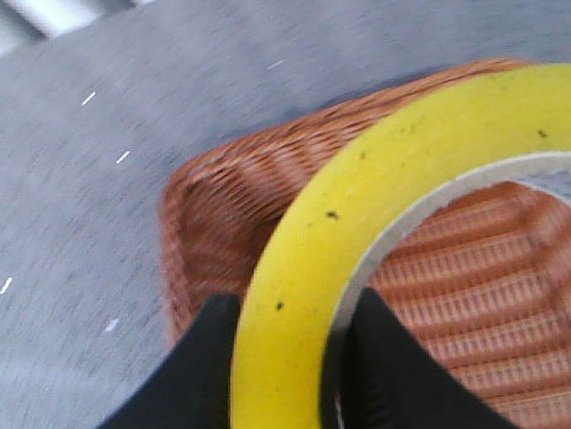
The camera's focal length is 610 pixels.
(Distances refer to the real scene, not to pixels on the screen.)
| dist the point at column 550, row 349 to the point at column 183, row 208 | 0.227 metres. |
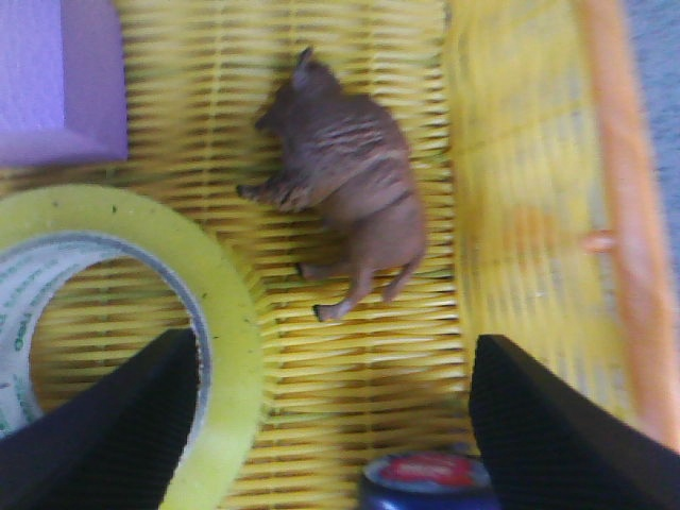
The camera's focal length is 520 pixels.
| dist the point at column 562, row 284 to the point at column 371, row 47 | 0.122 metres. |
